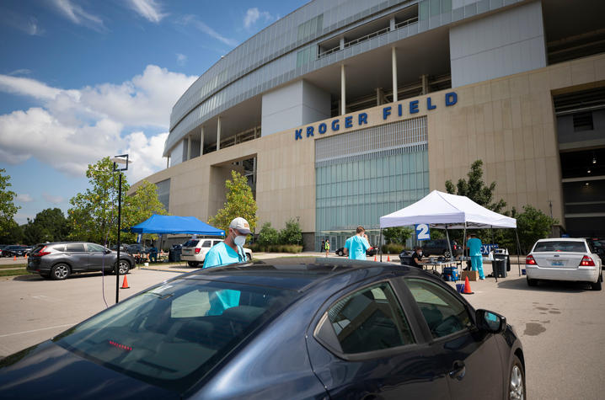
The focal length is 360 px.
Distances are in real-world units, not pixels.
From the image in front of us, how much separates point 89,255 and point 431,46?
37.3 meters

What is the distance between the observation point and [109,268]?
657 inches

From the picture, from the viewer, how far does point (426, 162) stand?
3641 centimetres

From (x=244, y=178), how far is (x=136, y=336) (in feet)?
128

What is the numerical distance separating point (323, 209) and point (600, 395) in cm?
3966

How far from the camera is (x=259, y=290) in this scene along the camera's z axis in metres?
1.85

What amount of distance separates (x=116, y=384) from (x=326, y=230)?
41613 mm

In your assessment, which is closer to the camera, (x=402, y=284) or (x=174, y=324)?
(x=174, y=324)

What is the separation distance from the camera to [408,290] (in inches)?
90.1

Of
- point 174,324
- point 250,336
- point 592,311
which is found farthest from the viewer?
point 592,311

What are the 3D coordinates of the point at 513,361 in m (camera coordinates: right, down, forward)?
(1.72, 1.32, 2.94)

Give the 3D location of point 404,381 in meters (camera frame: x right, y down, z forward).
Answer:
(0.51, 0.92, 1.82)

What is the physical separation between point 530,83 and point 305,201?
25827 mm

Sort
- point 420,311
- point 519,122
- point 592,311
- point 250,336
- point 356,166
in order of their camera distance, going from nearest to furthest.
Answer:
point 250,336, point 420,311, point 592,311, point 519,122, point 356,166

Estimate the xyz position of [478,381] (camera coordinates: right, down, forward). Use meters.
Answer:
(1.17, 1.21, 2.39)

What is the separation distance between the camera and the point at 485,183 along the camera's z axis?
32.2m

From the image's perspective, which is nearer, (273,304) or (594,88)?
(273,304)

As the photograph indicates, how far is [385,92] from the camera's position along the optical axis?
48.1 m

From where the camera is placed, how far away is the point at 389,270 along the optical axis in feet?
7.68

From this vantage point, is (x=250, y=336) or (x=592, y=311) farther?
(x=592, y=311)

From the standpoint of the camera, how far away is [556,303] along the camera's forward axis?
902cm

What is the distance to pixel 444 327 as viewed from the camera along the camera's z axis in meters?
2.48

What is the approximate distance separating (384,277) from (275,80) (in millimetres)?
48181
